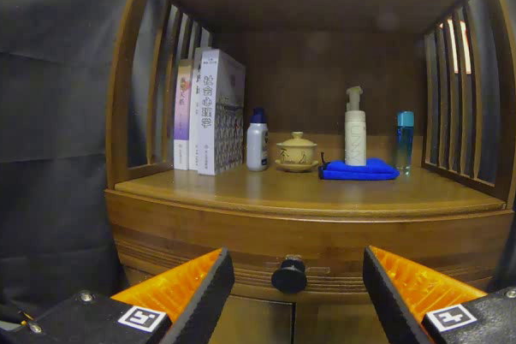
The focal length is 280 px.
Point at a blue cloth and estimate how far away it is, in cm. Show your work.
Location: (337, 170)
Opposite edges: (322, 169), (395, 169)
Size in pixels = 395 - 322 = 73 px
True size ≈ 13.3 cm
Distance from the camera = focal length × true size / size in pixels = 280 × 13.3 / 73 = 51.0 cm
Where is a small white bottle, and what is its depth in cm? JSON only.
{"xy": [258, 129], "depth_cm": 54.9}
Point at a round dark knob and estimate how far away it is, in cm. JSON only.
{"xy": [287, 277], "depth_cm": 25.0}
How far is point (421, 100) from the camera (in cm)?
66.5
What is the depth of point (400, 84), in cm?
66.7
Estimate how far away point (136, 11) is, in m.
0.347
